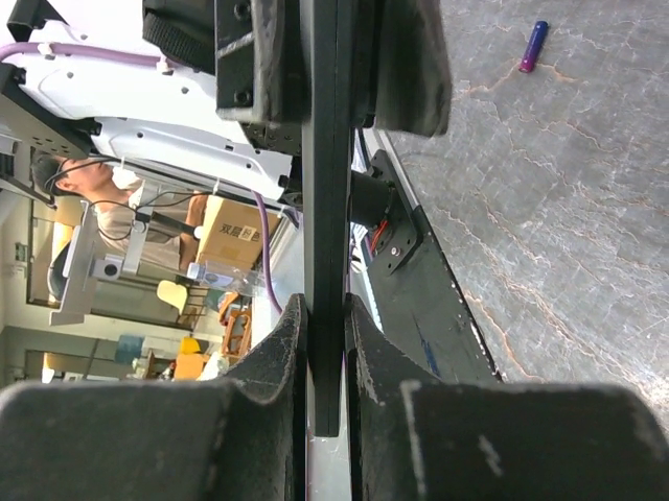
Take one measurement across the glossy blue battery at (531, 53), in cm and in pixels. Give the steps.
True span ~ 4.5 cm
Edges: (524, 72), (544, 21)
Apparent span = sqrt((544 - 524)**2 + (72 - 21)**2) = 55 px
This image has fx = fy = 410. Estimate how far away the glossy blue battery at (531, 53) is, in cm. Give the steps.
Depth = focal length * true span / apparent span = 410 * 4.5 / 55 = 33.5 cm
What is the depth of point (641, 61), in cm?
27.4
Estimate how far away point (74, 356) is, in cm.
507.8
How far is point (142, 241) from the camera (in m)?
0.825
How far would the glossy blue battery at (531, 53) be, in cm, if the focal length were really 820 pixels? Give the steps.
Depth = focal length * true span / apparent span = 820 * 4.5 / 55 = 67.1 cm
